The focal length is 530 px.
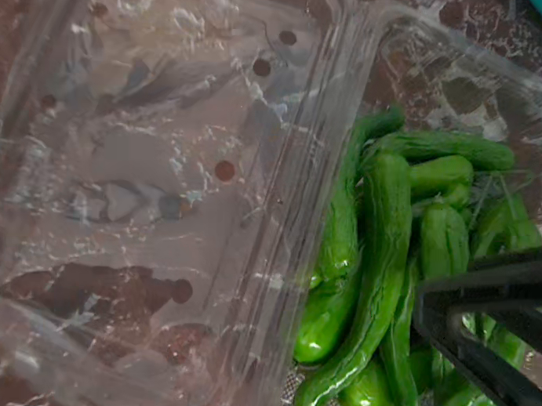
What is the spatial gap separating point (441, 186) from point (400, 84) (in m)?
0.064

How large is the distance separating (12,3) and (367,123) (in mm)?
166

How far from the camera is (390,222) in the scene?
0.215m

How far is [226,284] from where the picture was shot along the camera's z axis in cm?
22.8

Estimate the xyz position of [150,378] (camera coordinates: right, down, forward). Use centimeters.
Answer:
(-4.6, 6.1, 21.4)

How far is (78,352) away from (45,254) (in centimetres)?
3.7

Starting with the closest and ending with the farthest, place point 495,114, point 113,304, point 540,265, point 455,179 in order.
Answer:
point 540,265 < point 113,304 < point 455,179 < point 495,114

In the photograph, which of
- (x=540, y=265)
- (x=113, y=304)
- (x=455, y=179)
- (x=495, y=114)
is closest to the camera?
(x=540, y=265)

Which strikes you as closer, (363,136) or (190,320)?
(190,320)

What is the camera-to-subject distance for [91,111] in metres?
0.222

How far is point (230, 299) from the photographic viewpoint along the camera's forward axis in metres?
0.228

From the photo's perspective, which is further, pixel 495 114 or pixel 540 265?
pixel 495 114

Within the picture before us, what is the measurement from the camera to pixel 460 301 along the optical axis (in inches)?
6.45

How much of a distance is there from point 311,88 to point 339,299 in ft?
0.323

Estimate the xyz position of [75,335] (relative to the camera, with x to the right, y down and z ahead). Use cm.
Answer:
(-7.3, 4.5, 20.7)

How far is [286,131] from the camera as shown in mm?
248

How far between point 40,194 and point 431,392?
167mm

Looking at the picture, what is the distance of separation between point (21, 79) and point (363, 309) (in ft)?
0.537

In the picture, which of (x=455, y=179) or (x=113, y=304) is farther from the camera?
(x=455, y=179)

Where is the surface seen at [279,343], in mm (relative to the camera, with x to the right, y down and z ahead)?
(4, 54, 231)

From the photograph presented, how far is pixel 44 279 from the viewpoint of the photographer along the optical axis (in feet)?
0.679

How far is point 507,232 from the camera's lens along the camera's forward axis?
0.240 m

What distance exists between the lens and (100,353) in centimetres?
20.9
